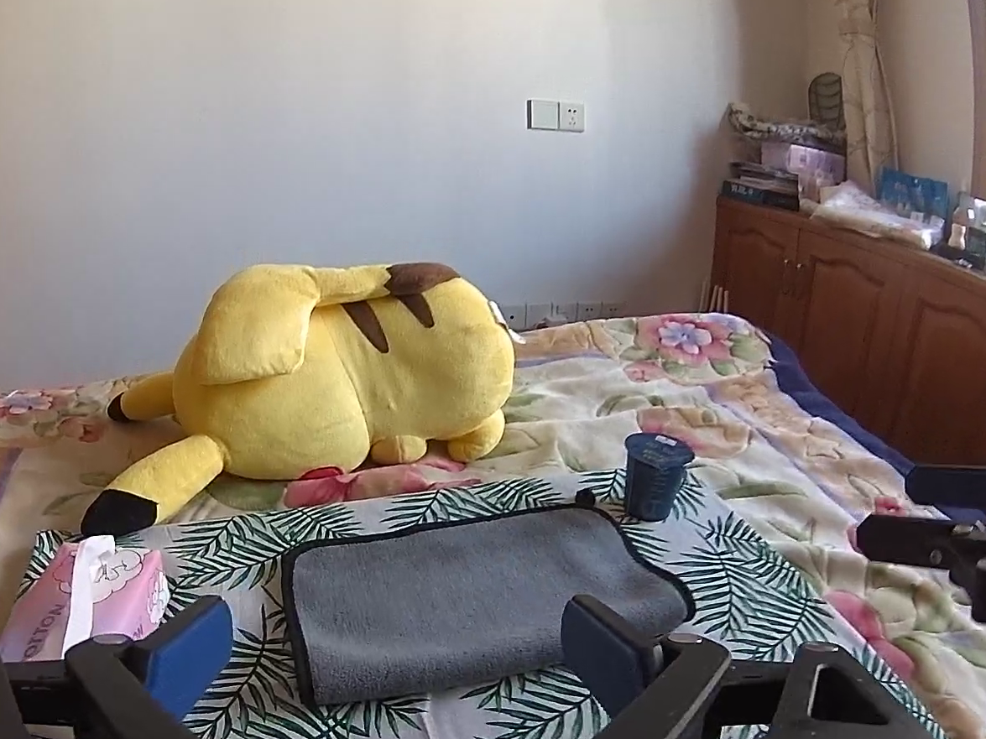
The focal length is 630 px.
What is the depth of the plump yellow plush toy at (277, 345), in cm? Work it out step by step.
True size: about 22.3 cm
Endpoints: (261, 265), (304, 472)
Size in pixels = sqrt((304 - 261)^2 + (472 - 265)^2) = 211 px
Depth = focal length * true size / size in pixels = 630 * 22.3 / 211 = 66.6 cm
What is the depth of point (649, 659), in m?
0.104
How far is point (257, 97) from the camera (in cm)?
133.3
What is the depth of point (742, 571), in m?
0.481
